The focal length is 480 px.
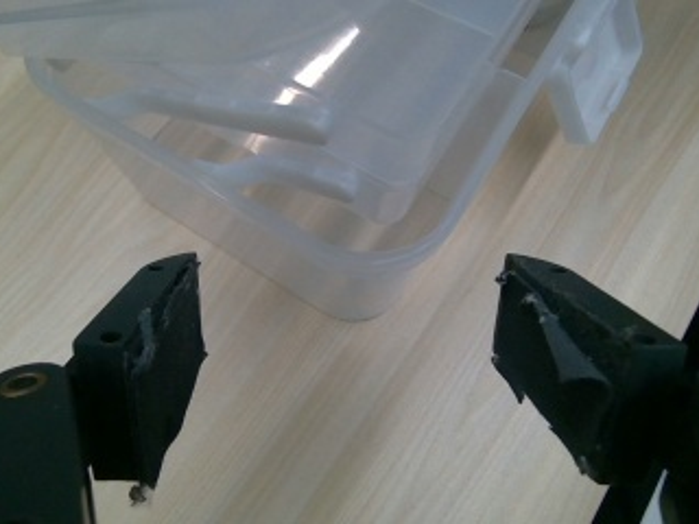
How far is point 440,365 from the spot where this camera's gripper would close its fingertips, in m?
0.144

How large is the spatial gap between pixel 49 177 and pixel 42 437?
0.271 m

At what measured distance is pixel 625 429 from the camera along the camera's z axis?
7.4cm

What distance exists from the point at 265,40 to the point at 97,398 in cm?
29.7

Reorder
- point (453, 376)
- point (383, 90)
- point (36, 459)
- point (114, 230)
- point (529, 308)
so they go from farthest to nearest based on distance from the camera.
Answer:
1. point (383, 90)
2. point (114, 230)
3. point (453, 376)
4. point (529, 308)
5. point (36, 459)

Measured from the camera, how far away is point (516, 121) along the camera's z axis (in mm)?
191

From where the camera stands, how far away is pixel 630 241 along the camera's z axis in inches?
10.61

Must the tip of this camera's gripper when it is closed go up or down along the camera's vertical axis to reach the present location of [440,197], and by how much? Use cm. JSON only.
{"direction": "up", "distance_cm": 4.4}

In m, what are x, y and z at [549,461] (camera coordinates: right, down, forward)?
(0.093, 0.093, 0.229)

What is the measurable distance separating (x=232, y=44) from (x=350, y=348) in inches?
8.39

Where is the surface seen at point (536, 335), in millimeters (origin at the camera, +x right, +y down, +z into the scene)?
(33, 13, 88)

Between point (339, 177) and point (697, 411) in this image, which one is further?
point (339, 177)

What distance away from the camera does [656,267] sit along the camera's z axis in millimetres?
265

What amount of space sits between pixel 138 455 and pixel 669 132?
332mm

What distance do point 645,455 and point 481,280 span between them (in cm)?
18.6

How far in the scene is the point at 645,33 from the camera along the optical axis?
0.320m

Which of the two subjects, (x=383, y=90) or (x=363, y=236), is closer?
(x=363, y=236)

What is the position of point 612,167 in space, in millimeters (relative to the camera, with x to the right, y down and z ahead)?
(150, -55, 285)

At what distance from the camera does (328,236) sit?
264 mm

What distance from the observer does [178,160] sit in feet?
0.554

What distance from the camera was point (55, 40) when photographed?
0.300m

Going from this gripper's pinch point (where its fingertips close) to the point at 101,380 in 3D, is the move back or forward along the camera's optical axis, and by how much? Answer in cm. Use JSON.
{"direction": "back", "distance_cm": 4.8}

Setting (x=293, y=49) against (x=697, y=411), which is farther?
(x=293, y=49)

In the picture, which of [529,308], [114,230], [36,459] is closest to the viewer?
[36,459]

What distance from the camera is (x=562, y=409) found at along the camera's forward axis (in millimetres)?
83

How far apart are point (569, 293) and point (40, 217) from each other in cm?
28.3

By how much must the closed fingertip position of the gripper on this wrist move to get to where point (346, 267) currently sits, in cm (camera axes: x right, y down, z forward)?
(-0.1, -0.6, 5.7)
